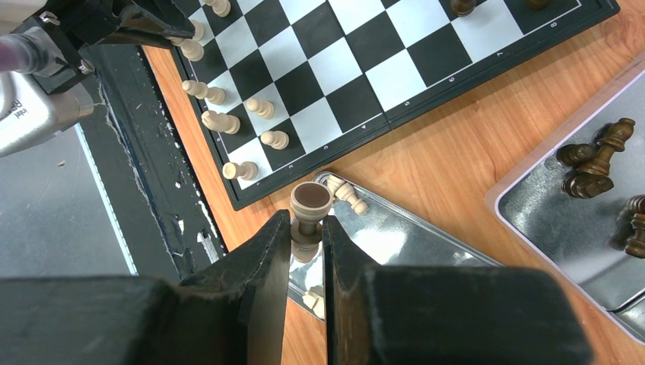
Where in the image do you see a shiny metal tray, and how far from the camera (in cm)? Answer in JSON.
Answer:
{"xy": [403, 235], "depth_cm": 27.0}

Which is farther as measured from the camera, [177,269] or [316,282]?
[177,269]

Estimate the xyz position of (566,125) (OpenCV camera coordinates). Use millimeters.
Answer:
(165, -37, 215)

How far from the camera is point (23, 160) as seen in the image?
436 mm

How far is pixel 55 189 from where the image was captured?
16.32 inches

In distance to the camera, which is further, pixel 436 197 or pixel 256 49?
pixel 256 49

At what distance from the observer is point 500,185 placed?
226mm

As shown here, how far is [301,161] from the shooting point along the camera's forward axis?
0.916ft

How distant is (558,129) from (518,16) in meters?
0.083

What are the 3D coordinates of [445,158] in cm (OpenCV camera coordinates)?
(10.1, -1.8, 26.0)

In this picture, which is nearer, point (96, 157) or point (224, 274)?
point (224, 274)

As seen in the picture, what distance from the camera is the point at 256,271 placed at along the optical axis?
0.263 ft

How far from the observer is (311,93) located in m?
0.275

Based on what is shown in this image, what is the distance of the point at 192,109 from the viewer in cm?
34.4

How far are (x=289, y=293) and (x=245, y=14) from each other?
25.7cm

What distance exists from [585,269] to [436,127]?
0.145 m

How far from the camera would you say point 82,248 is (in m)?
0.400

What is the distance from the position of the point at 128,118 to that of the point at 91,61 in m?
0.093
